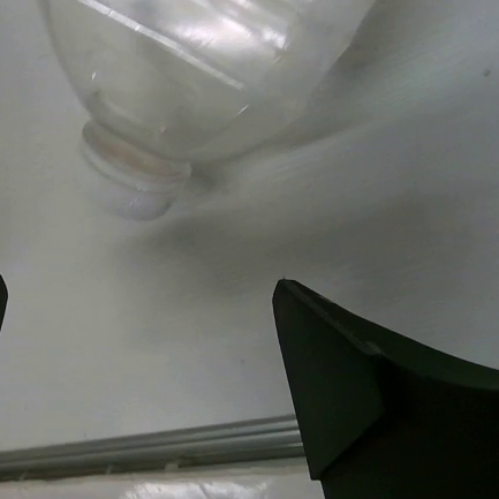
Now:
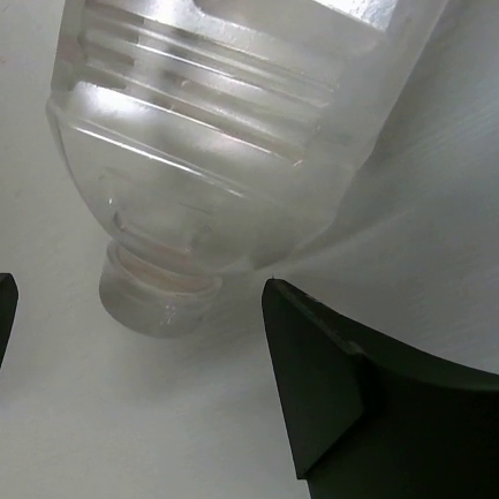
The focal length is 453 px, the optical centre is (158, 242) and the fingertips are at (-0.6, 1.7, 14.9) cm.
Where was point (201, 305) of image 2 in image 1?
[171, 190]
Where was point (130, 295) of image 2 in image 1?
[104, 176]
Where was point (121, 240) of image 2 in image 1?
[99, 117]
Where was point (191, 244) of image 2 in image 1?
[166, 126]
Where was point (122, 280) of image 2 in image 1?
[97, 160]
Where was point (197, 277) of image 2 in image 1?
[169, 160]
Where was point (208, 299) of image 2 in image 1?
[178, 184]
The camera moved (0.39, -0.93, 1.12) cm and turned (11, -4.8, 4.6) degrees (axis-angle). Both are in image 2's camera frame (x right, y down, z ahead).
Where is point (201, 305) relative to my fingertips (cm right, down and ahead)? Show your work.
Match in image 1: (171, 190)
Lens distortion: small
Without the rotation = (171, 190) rotated by (-11, 4.8, -4.6) degrees = (208, 275)
Disparity in y = 275 − 305 = -30 px
Pixels from centre = 275 − 242 = 33 px
Depth = (focal length × move down − pixels from centre × move ahead) ÷ disparity = (453 × (-0.93) − 33 × 1.12) ÷ (-30) = (-421.29 − 36.96) ÷ (-30) = -458.25 ÷ (-30) = 15.3 cm
Right of the camera = (x − centre x) × depth ÷ focal length = (201 − 158) × 15.3 ÷ 453 = 1.5 cm
Down from the camera = (y − centre y) × depth ÷ focal length = (305 − 242) × 15.3 ÷ 453 = 2.1 cm
From the fingertips = (right, down, depth) − fingertips = (1.5, 2.1, 15.3) − (-0.6, 1.7, 14.9) = (2.1, 0.4, 0.4) cm
Is that point where the fingertips would close? maybe
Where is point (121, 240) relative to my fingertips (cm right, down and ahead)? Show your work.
Match in image 1: (99, 117)
Lens distortion: small
Without the rotation = (99, 117) rotated by (-11, 4.8, -4.6) degrees = (133, 211)
Disparity in y = 211 − 240 = -29 px
Pixels from centre = 211 − 242 = -31 px
Depth = (focal length × move down − pixels from centre × move ahead) ÷ disparity = (453 × (-0.93) − (-31) × 1.12) ÷ (-29) = (-421.29 − (-34.72)) ÷ (-29) = -386.57 ÷ (-29) = 13.3 cm
Right of the camera = (x − centre x) × depth ÷ focal length = (121 − 158) × 13.3 ÷ 453 = -1.1 cm
Down from the camera = (y − centre y) × depth ÷ focal length = (240 − 242) × 13.3 ÷ 453 = -0.1 cm
From the fingertips = (right, down, depth) − fingertips = (-1.1, -0.1, 13.3) − (-0.6, 1.7, 14.9) = (-0.5, -1.8, -1.6) cm
Is that point where the fingertips would close? no
